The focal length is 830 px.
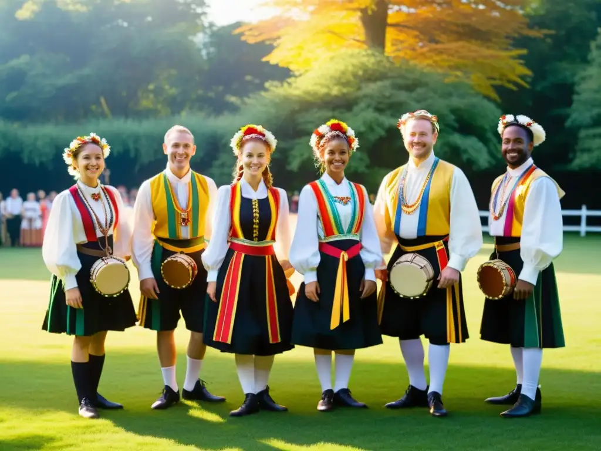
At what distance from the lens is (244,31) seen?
33188mm

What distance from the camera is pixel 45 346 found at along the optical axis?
22.4 ft

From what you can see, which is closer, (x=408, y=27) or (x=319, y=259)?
(x=319, y=259)

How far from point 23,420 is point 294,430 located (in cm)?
151

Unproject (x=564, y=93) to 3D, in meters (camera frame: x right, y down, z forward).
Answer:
(8.44, -4.21, 26.52)

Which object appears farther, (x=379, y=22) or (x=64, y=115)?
(x=64, y=115)

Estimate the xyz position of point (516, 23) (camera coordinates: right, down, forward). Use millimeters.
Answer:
(6483, -6077, 24922)

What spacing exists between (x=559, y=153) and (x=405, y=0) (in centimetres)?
698

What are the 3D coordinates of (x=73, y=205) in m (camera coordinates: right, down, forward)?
(-1.28, -0.11, 4.66)

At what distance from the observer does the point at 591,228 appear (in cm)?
2264

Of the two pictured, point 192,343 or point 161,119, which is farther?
point 161,119

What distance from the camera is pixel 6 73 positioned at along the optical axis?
2894 centimetres

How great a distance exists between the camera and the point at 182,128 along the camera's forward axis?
16.6 feet

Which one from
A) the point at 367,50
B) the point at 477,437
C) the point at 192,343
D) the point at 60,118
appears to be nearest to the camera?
the point at 477,437

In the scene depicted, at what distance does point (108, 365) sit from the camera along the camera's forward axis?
241 inches

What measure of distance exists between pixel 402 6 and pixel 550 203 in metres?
21.3

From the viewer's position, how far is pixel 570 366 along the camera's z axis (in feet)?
19.6

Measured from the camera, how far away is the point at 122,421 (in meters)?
4.53

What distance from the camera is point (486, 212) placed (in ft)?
80.2

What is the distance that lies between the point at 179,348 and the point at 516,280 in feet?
10.6

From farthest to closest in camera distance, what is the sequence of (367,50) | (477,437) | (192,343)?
1. (367,50)
2. (192,343)
3. (477,437)

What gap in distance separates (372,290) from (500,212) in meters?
0.89

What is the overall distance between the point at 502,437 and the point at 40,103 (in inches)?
1088
